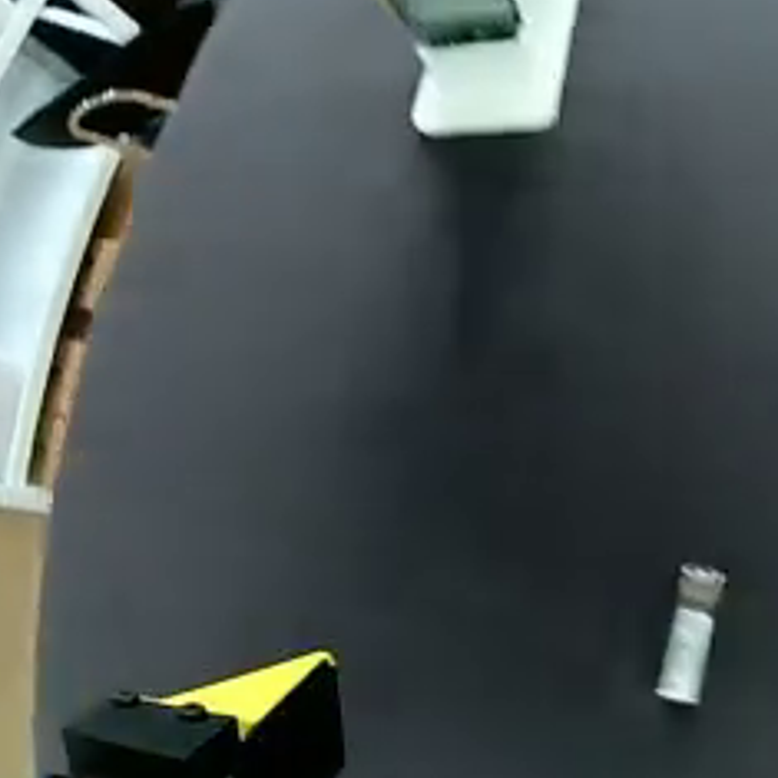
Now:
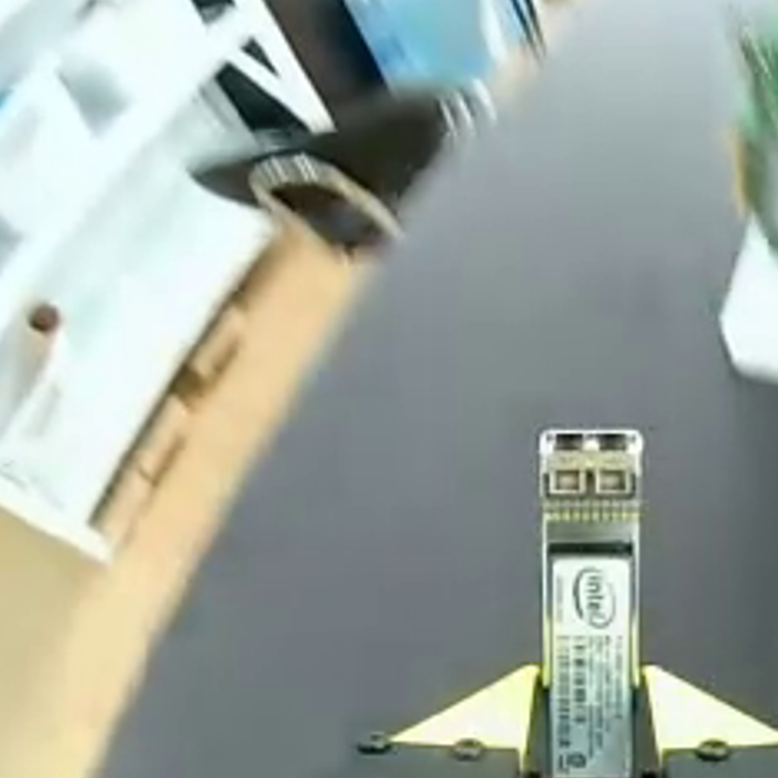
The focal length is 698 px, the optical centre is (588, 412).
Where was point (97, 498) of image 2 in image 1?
[28, 455]
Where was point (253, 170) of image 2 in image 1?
[69, 116]
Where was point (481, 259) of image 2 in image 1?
[232, 125]
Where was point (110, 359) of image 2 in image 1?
[3, 326]
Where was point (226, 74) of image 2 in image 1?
[42, 30]
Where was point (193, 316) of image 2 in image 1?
[62, 259]
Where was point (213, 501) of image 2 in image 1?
hidden
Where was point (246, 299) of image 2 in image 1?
[108, 226]
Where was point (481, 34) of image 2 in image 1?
out of view
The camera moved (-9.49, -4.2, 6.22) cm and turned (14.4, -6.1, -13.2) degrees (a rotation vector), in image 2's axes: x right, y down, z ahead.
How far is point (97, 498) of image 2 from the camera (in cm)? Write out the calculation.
Match in image 1: (28, 455)
Lens distortion: too large to triangulate
Estimated depth ~ 126.4 cm
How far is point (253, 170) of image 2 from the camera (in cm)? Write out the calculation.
Match in image 1: (69, 116)
Lens distortion: too large to triangulate
Estimated depth ~ 62.6 cm
